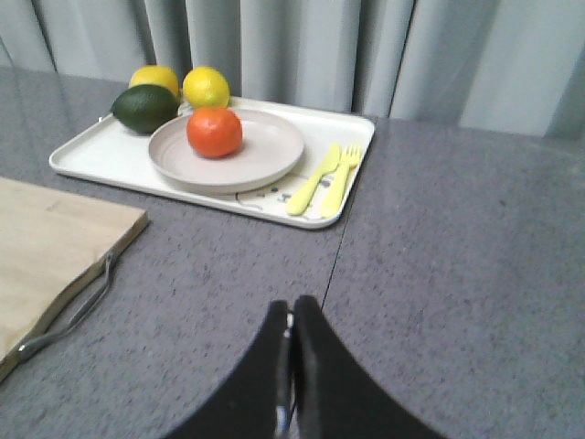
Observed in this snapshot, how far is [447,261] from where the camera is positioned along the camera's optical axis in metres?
0.45

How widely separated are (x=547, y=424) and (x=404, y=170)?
13.31 inches

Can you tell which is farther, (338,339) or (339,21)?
(339,21)

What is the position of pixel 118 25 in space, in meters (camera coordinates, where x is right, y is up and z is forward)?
(-0.280, 0.300, 0.742)

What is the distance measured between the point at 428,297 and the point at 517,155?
1.071ft

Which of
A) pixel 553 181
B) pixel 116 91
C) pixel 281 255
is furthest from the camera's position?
pixel 116 91

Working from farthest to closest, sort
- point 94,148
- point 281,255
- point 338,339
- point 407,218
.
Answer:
point 94,148
point 407,218
point 281,255
point 338,339

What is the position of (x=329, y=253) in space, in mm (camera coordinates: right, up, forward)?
(40, -45, 451)

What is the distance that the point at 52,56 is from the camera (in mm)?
831

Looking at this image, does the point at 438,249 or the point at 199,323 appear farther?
the point at 438,249

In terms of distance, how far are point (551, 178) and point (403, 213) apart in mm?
218

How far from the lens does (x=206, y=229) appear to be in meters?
0.48

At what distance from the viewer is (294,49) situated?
2.352 feet

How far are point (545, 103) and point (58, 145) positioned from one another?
0.69m

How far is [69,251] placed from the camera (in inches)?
16.70

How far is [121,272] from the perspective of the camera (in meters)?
0.42

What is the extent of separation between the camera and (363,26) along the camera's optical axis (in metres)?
0.67

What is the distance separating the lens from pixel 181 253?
44.8 centimetres

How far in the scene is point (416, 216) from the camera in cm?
50.5

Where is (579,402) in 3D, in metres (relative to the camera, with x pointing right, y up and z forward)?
(0.209, -0.140, 0.327)

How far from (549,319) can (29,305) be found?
43.6cm

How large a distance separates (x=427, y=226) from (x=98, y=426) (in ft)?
1.18

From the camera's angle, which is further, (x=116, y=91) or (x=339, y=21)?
(x=116, y=91)
